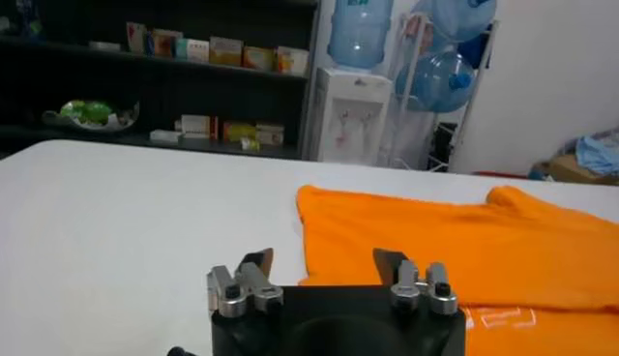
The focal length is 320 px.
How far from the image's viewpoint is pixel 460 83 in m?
1.326

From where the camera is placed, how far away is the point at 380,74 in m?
1.710

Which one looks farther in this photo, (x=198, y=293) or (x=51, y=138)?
(x=51, y=138)

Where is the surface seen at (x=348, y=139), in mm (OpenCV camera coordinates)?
(182, -203, 1498)

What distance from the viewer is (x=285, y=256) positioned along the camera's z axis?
337mm

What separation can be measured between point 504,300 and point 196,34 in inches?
65.07

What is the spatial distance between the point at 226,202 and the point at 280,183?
0.101 m

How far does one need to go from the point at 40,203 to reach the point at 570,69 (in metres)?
2.462

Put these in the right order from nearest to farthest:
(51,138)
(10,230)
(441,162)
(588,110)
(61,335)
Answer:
(61,335), (10,230), (51,138), (441,162), (588,110)

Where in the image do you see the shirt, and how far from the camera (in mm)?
[464,242], 405 mm

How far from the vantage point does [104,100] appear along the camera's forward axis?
1.582 metres

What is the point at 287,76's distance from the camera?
4.617 ft

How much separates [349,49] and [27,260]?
4.469 feet

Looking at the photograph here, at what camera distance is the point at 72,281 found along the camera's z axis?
270 millimetres

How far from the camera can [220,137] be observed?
5.450 feet

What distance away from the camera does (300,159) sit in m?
1.658

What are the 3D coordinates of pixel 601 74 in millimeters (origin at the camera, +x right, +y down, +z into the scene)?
(1735, -643, 1887)

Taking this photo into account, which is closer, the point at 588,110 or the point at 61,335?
the point at 61,335
